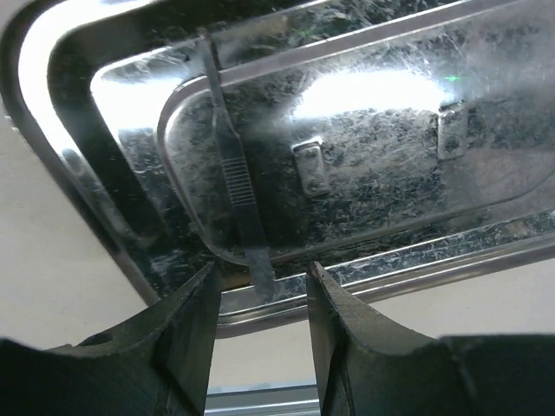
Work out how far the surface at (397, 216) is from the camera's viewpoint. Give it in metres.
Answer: Approximately 0.160 metres.
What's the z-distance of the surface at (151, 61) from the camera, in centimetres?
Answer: Roughly 11.3 centimetres from the viewpoint.
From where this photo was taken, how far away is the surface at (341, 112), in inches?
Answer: 5.1 inches, roughly.
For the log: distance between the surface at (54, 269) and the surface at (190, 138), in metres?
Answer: About 0.098 metres apart.
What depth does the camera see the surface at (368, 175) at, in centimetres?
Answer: Estimated at 14.6 centimetres.
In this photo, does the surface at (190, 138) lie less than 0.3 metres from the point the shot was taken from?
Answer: yep
